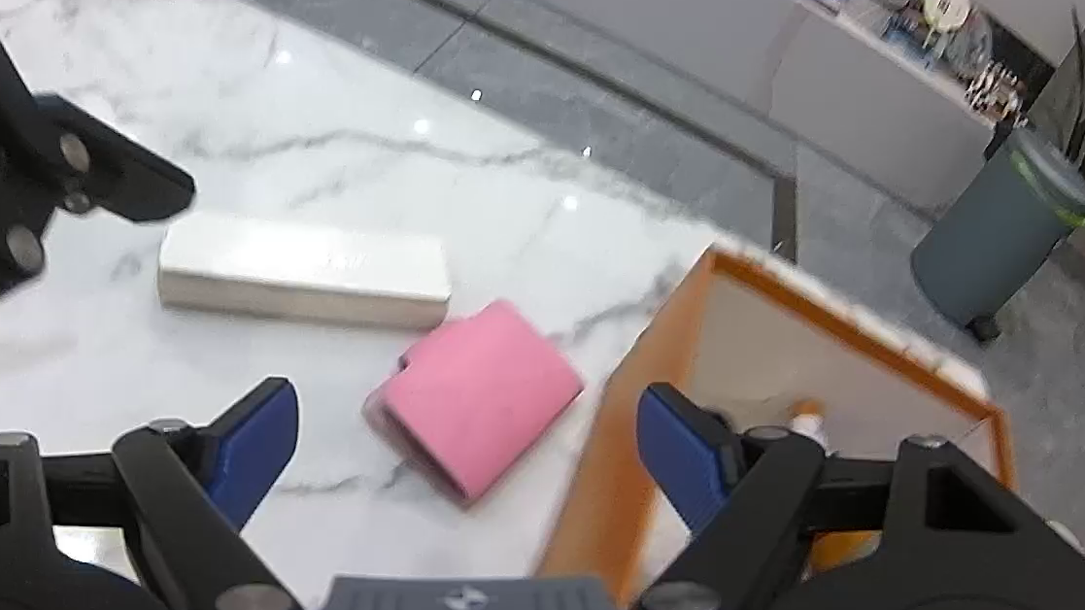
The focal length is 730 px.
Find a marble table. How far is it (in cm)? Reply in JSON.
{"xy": [309, 111], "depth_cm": 49.8}
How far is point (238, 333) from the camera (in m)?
0.357
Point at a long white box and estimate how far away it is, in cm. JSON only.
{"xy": [304, 281], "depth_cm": 36.0}
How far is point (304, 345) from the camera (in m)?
0.364
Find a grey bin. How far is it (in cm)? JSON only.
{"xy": [999, 227], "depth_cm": 116.5}
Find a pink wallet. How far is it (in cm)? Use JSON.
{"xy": [479, 402], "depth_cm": 34.3}
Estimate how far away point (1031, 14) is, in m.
1.378
